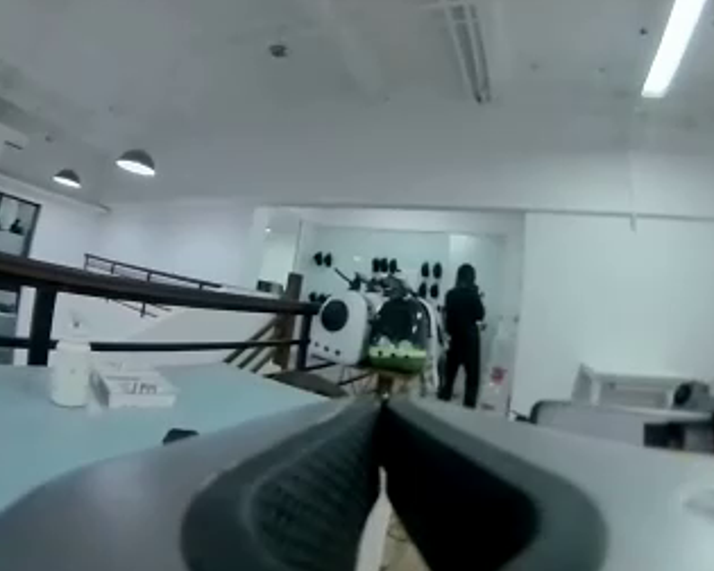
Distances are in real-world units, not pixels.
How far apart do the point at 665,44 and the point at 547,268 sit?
7.206ft

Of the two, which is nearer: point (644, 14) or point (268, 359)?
point (644, 14)

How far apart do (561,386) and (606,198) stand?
1886 millimetres

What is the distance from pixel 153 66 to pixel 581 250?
5.29 meters

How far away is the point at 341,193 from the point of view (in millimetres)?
3930

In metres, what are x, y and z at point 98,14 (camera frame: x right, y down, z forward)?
(-2.895, -2.783, 2.513)

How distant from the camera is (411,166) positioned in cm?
361.4

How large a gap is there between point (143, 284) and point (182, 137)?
15.931 feet

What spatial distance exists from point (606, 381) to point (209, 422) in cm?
282.1

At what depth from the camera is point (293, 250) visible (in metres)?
5.78

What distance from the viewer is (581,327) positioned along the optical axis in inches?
113.65

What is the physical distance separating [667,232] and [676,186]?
0.49m

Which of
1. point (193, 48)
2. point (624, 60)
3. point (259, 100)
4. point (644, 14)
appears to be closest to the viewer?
point (644, 14)

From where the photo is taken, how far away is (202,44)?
3011 millimetres

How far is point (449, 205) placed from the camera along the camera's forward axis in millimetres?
3417

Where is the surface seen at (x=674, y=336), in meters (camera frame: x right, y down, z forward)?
(2.923, 0.591, 2.474)

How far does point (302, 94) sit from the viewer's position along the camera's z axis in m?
3.93

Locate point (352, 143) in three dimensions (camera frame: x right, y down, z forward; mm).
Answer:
(-69, -1720, 3916)

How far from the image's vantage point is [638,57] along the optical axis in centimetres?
215.0

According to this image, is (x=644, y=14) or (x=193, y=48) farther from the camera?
(x=193, y=48)

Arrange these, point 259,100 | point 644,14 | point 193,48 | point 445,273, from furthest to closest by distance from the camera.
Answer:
point 445,273, point 259,100, point 193,48, point 644,14

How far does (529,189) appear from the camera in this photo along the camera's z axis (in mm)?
3110
